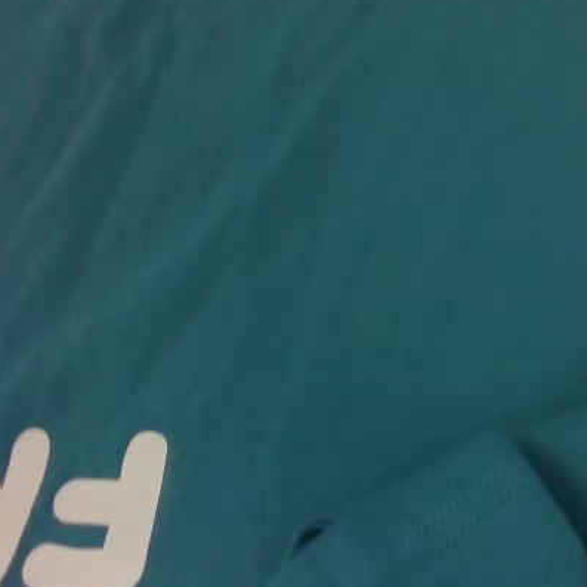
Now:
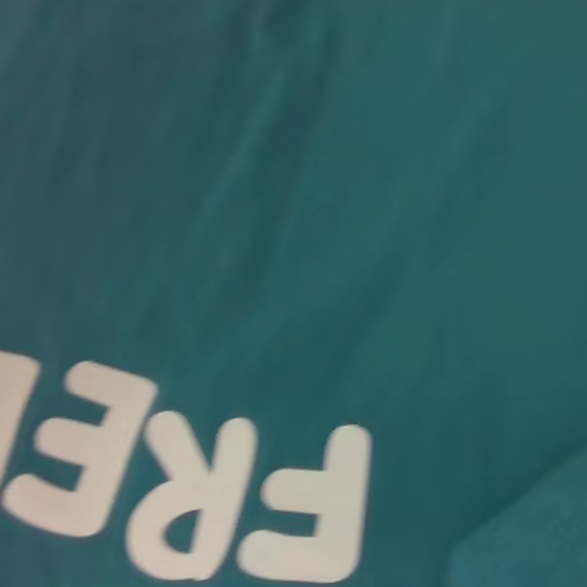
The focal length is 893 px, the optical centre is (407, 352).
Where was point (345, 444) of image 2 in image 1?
[141, 452]
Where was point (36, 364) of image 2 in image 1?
out of view
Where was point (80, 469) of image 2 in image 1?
out of view
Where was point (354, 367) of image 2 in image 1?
[158, 372]
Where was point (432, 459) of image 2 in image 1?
[231, 463]
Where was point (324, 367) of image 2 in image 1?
[128, 373]
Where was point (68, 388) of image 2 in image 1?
out of view
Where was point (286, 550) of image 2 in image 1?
[71, 564]
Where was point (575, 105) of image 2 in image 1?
[398, 106]
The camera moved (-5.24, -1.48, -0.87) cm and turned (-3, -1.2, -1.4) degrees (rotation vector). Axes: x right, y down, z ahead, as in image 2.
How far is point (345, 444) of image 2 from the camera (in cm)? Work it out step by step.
Same point in image 1: (141, 452)
Lens distortion: small
Corrected for the turn = (141, 452) rotated by (3, 1.2, 1.4) degrees = (161, 398)
Shift in x = 161 - 345 = -184 px
Pixels from centre = 161 - 407 = -246 px
Depth = (focal length · move right - pixels from centre · move ahead) / shift = (893 · (-5.24) - (-246) · (-0.87)) / (-184) = (-4679.32 - 214.02) / (-184) = -4893.34 / (-184) = 26.6 cm
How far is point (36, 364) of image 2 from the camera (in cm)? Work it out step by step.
Same point in image 1: out of view, so can't triangulate
Depth by eye ≈ 29.7 cm
